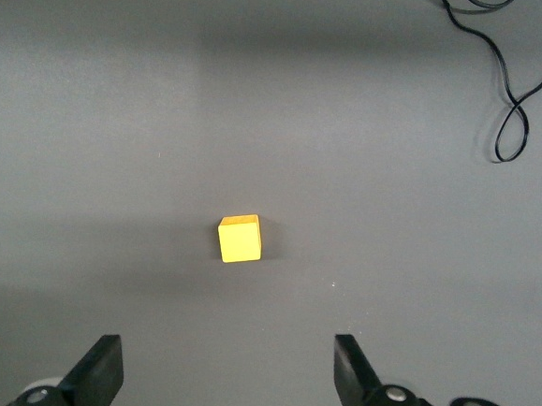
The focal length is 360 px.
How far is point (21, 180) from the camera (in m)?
0.525
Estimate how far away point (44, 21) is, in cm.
47.6
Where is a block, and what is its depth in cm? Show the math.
Location: (239, 232)
Endpoints: (237, 216), (241, 260)
Span in the image = sqrt((241 - 237)^2 + (260 - 216)^2) = 44 px
True span: about 5.9 cm
Distance = focal length * true span / span in the image = 360 * 5.9 / 44 = 48.3 cm
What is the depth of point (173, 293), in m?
0.550
